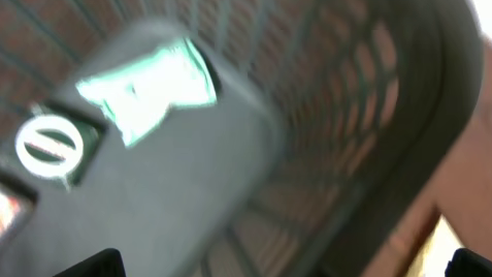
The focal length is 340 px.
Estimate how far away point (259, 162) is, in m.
0.38
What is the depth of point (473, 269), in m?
0.08
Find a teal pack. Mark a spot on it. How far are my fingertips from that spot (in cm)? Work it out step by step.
Where the fingertips would meet: pixel (280, 269), depth ≈ 9.5 cm
Teal pack: pixel (160, 84), depth ≈ 34.1 cm
Ahead = object depth − fingertip depth = 34.1 − 9.5 = 24.6 cm
Right of the fingertips ≈ -12.5 cm
Down from the fingertips ≈ -10.1 cm
Distance = √(ahead² + right² + down²) = √(24.6² + (-12.5)² + (-10.1)²) = 29.4 cm
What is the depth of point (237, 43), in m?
0.33
